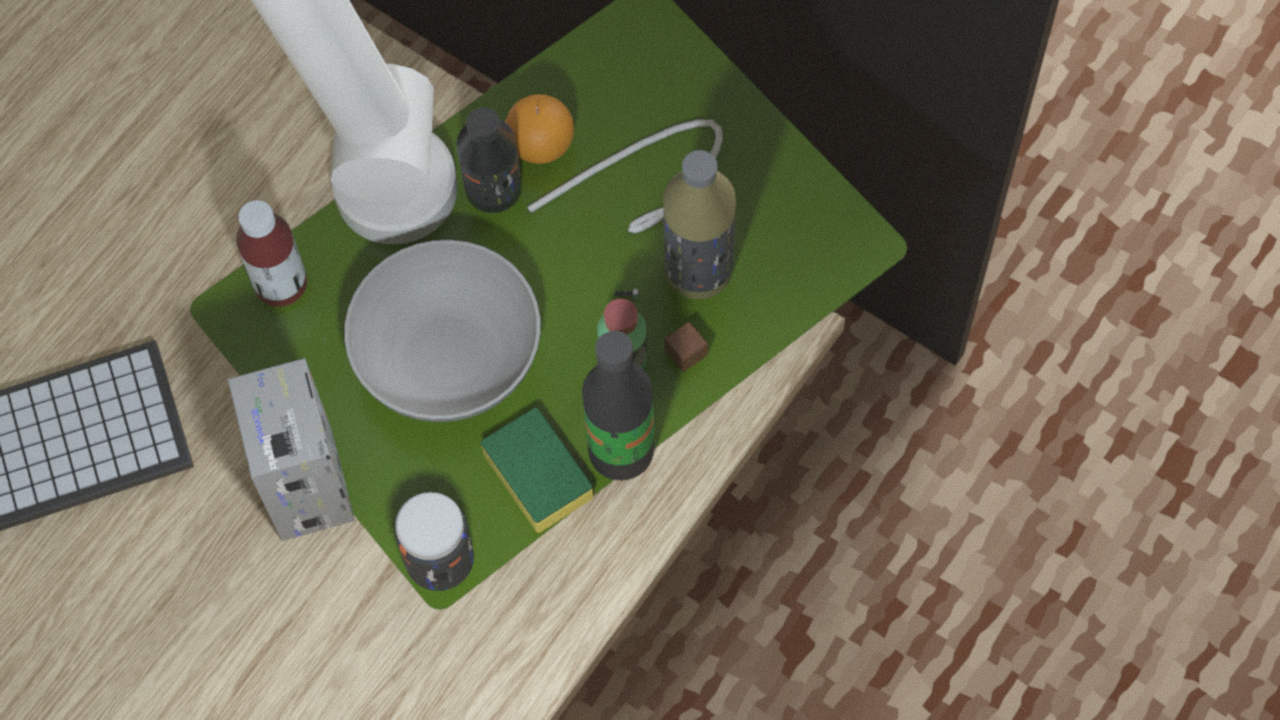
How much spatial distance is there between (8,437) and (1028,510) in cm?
126.3

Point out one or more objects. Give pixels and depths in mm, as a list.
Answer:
- box [291, 449]: 1962 mm
- bottle [489, 162]: 2146 mm

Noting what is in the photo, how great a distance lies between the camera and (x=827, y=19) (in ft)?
7.94

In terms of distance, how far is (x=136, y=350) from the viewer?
7.111 ft

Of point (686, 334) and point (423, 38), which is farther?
point (423, 38)

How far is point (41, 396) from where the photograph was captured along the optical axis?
2147mm

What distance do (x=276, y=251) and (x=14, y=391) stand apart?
11.09 inches

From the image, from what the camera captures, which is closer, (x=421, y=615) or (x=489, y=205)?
(x=421, y=615)

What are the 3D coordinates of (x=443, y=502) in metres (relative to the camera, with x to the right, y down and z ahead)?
(-0.168, 0.122, 2.012)

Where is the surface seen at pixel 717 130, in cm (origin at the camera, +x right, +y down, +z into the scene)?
(7.4, -22.0, 225.6)

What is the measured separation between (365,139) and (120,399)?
0.33 meters

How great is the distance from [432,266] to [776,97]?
23.86 inches

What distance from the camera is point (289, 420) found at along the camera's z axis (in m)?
1.97

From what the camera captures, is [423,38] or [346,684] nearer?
[346,684]

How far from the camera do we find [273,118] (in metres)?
2.28

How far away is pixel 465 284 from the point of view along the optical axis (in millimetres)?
2184

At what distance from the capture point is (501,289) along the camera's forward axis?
7.123 ft

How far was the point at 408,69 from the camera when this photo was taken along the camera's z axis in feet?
6.97
